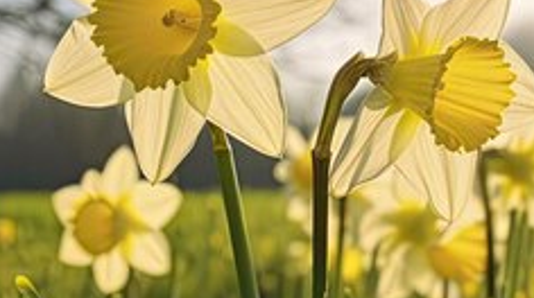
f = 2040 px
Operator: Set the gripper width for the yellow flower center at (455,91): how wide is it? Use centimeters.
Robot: 3.4 centimeters
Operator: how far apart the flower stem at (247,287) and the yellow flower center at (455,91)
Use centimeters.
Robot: 9.2 centimeters
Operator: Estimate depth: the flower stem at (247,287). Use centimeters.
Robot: 60.1 centimeters
